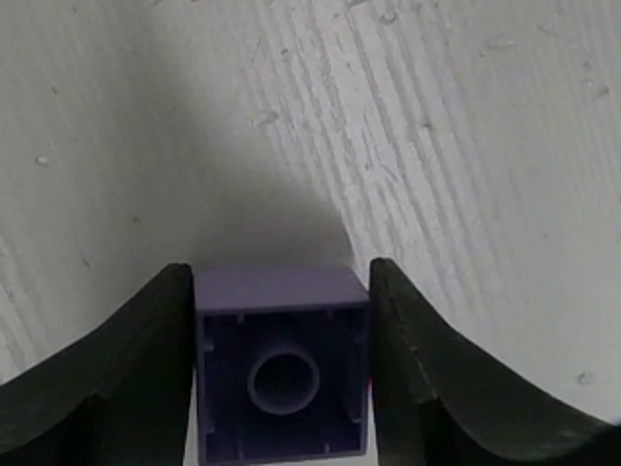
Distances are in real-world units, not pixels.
Calculate the distance from pixel (351, 437) to pixel (242, 271).
Answer: Around 3.8 centimetres
Quick one: depth of pixel (242, 271)?
Answer: Around 15.5 centimetres
How far from the camera would you say pixel (351, 437) is?
Answer: Around 14.4 centimetres
How far does pixel (586, 119) lie from the point of view of this shot?
Answer: Around 16.5 centimetres
So how far away from us is pixel (145, 151) in this picture?
Answer: Around 14.6 centimetres
Please report the distance between the lens and pixel (600, 28).
Answer: Around 15.9 centimetres
